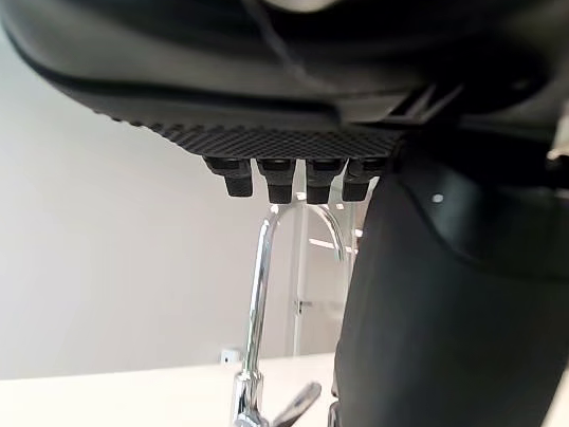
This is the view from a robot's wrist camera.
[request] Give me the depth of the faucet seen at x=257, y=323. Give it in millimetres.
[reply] 394 millimetres.
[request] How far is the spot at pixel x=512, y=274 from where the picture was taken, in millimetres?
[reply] 46 millimetres.
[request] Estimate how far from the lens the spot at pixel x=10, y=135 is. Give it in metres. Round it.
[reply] 1.06 metres.
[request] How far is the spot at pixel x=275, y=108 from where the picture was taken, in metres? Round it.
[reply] 0.06 metres.
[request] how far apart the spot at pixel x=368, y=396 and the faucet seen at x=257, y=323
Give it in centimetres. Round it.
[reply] 35 centimetres.
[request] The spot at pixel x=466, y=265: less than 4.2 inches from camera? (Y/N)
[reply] Y.
